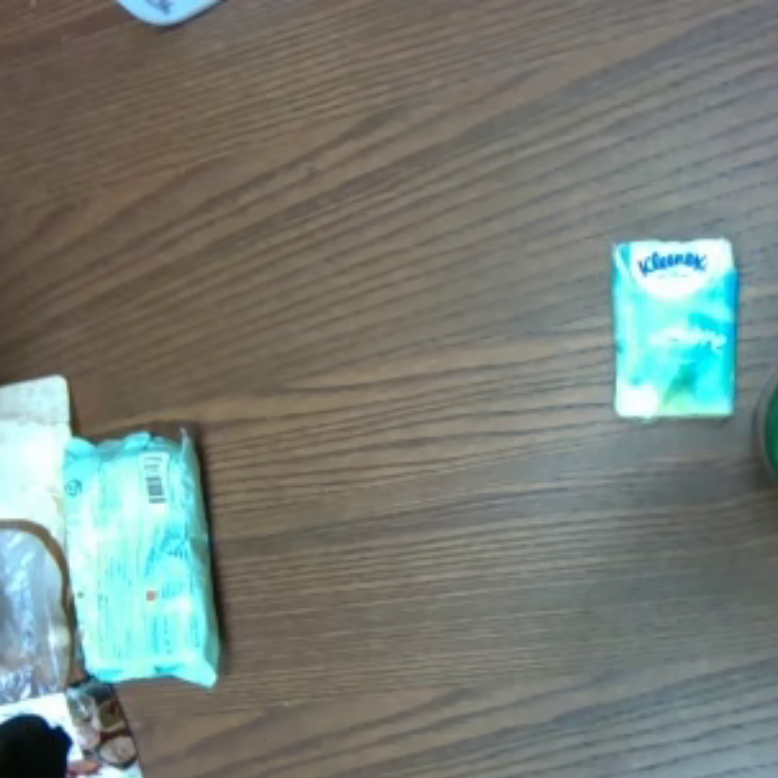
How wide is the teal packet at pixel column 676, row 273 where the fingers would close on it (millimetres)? Roughly 49 millimetres.
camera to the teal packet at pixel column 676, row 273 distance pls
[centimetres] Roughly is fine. Roughly 35 centimetres.
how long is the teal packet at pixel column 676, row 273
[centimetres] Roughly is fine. Roughly 7 centimetres.
